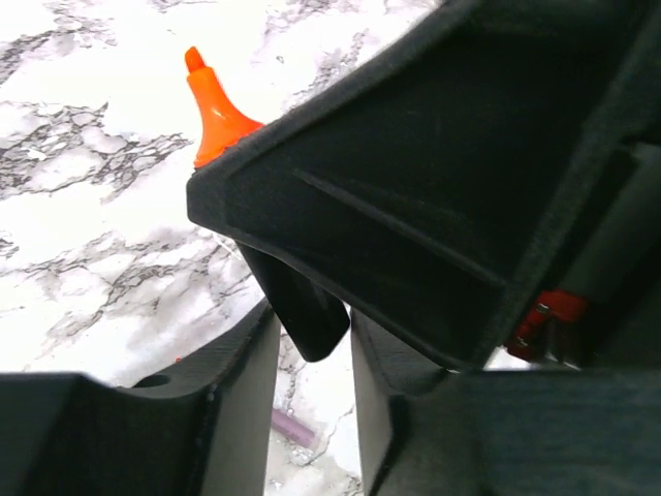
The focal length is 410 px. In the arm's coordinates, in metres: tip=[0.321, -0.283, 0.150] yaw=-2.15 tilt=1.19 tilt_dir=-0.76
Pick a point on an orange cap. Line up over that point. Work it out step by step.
Orange cap: pixel (225, 124)
Spot straight below the gripper: (315, 304)
Error right in the picture ≈ -0.042 m
Error up in the picture ≈ 0.039 m
Picture right, in the arm's axes = (cos(yaw), sin(yaw)) = (cos(-2.15), sin(-2.15)) = (-0.547, -0.837)
Picture up, in the arm's axes = (-sin(yaw), cos(yaw)) = (0.837, -0.547)
Move = error right × picture right + error up × picture up = -0.042 × (-0.547, -0.837) + 0.039 × (0.837, -0.547) = (0.056, 0.014) m
Target = tip + move = (0.321, -0.283) + (0.056, 0.014) = (0.377, -0.269) m
Length of the move = √(0.056² + 0.014²) = 0.058 m
Lined up before the move (within 0.02 m)? 0.058 ≥ 0.02, so no
